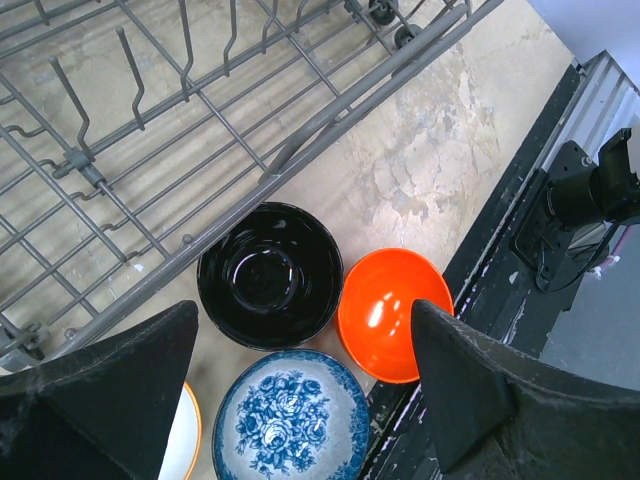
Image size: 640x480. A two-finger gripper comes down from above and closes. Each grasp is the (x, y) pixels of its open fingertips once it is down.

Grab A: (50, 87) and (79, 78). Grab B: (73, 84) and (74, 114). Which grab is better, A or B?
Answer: A

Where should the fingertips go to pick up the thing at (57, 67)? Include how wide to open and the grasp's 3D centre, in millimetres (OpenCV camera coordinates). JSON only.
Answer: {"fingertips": [[55, 103], [91, 95]], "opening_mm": 27, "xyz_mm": [-205, -118, 314]}

